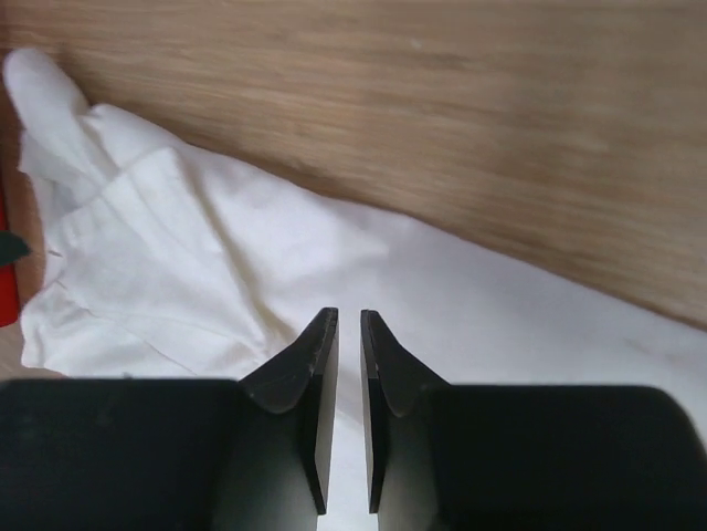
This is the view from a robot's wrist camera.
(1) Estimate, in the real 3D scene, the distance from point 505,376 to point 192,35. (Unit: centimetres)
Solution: 22.3
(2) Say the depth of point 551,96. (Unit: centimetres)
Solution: 14.4
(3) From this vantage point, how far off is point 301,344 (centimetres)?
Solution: 10.6
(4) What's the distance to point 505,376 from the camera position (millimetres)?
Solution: 175
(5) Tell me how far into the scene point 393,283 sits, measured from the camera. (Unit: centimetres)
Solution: 18.9
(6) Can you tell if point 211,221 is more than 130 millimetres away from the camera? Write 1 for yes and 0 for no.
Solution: 1
